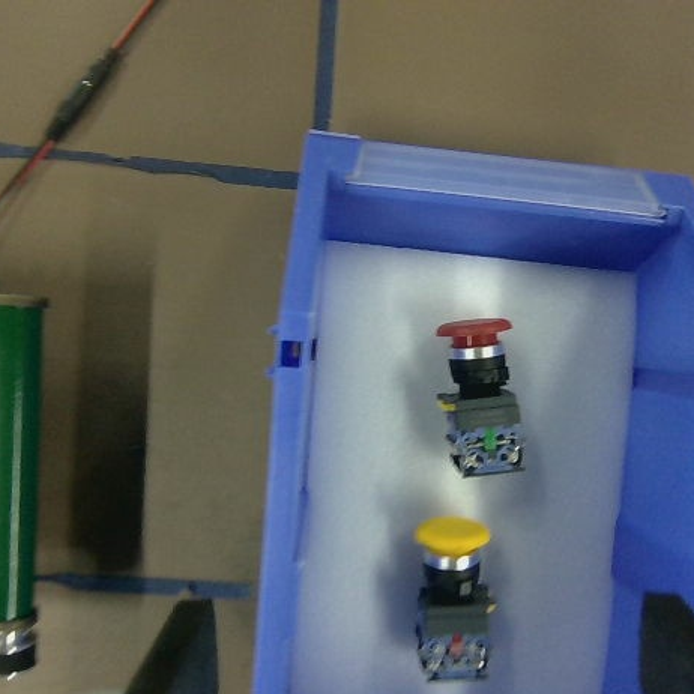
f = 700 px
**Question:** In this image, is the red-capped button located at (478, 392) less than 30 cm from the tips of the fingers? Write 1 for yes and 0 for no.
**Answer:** 1

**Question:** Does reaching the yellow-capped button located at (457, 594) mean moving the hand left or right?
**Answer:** right

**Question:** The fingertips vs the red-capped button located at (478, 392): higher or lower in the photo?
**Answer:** lower

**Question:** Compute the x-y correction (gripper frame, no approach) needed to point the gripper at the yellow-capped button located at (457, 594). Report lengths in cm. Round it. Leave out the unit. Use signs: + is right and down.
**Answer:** (3, 9)

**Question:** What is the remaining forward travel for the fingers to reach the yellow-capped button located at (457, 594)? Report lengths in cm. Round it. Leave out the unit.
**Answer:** 21

